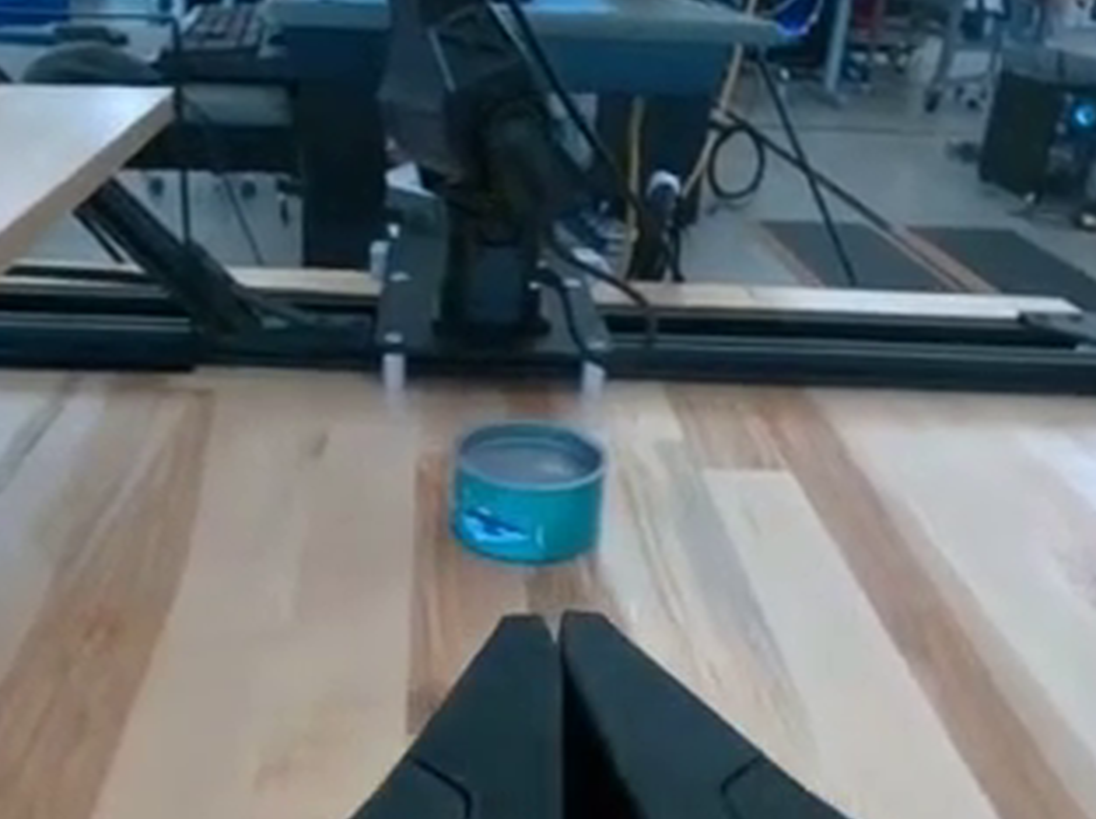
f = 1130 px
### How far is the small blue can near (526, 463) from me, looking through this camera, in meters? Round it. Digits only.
0.47

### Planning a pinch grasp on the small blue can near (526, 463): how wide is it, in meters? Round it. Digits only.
0.06

